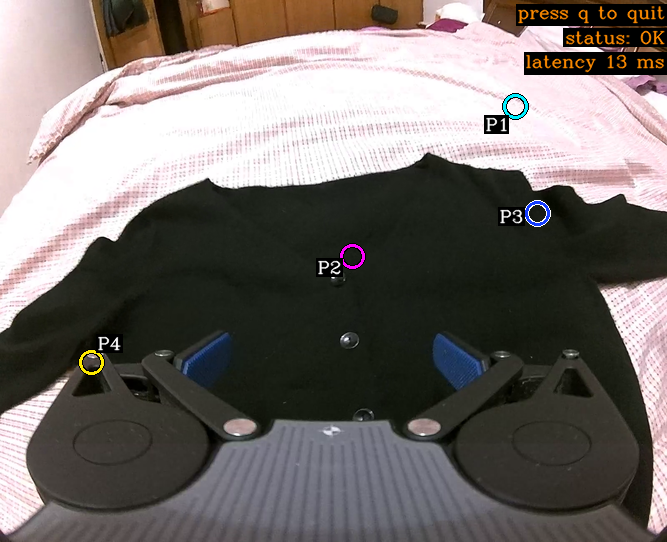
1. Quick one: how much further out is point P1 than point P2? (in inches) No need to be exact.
roughly 9 in
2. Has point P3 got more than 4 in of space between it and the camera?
yes
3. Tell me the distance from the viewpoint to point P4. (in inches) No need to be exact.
roughly 3 in
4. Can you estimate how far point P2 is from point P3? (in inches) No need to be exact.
roughly 8 in
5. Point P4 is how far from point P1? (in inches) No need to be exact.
roughly 27 in
